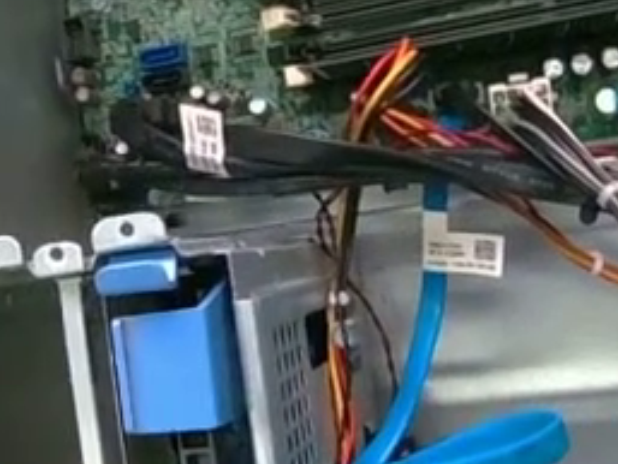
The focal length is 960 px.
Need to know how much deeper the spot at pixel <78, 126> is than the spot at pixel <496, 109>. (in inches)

about 2.2 inches

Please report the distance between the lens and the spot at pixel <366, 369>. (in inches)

about 12.1 inches

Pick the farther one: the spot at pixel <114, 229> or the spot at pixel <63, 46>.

the spot at pixel <63, 46>

